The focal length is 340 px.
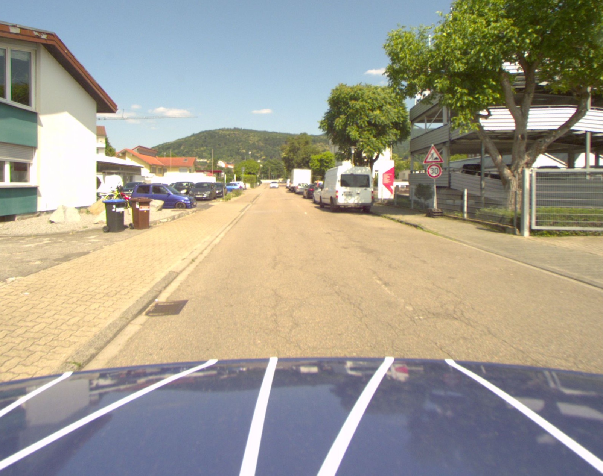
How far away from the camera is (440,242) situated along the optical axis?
33.2ft

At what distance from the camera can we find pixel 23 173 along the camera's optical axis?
11.5 meters

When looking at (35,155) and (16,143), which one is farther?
(35,155)

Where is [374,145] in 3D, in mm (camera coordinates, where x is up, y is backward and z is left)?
(8732, -31876, -6810)

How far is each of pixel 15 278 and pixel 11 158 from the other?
7950 millimetres

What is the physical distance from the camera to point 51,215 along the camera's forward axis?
12599mm

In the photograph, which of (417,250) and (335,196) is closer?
(417,250)

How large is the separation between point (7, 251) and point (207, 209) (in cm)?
1265

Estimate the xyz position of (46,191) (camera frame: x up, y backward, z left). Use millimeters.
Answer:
(1746, -12188, 9705)

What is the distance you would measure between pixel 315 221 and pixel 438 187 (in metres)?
15.5

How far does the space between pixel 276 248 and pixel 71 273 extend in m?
4.52

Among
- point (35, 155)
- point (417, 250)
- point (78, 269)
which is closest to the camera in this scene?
point (78, 269)

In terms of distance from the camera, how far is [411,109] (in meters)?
32.8

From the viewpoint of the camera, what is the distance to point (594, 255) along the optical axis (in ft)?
27.8

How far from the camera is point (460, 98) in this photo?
1210cm

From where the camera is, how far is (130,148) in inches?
2613

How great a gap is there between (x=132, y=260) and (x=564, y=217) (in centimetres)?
1132

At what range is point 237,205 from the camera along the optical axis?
2377 centimetres

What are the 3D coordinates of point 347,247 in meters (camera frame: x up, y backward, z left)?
(-0.20, -8.97, -1.14)

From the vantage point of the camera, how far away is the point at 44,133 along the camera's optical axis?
1172cm

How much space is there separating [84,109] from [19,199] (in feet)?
18.3

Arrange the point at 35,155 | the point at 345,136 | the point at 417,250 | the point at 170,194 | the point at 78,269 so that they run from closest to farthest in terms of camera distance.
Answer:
the point at 78,269
the point at 417,250
the point at 35,155
the point at 170,194
the point at 345,136

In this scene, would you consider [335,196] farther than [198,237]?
Yes
